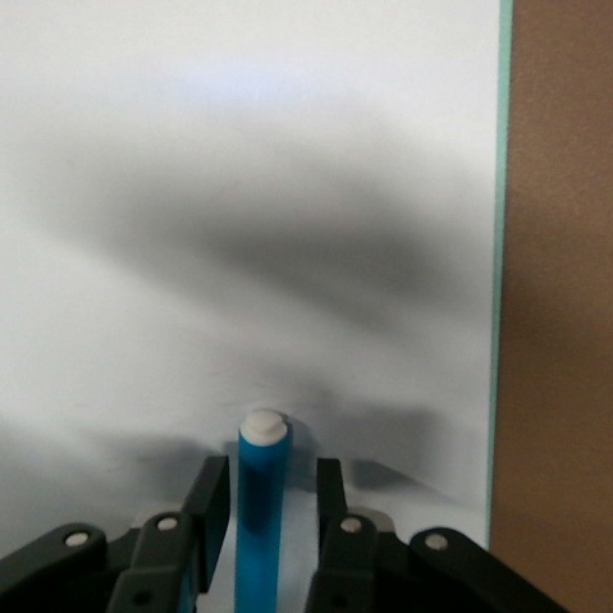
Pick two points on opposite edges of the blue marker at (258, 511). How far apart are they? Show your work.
Real span ≈ 1.4 cm
Edge pixels: (238, 510), (280, 514)
Apparent span = √((280 − 238)² + (514 − 510)²) = 42 px
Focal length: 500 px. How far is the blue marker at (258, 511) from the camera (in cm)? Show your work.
Distance from the camera = focal length × real span ÷ apparent span = 500 × 1.4 ÷ 42 = 16.7 cm
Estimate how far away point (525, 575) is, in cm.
18.0
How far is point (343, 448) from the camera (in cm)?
16.8
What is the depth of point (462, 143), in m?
0.141
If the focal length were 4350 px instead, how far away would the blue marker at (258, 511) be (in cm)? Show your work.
Distance from the camera = focal length × real span ÷ apparent span = 4350 × 1.4 ÷ 42 = 145.0 cm
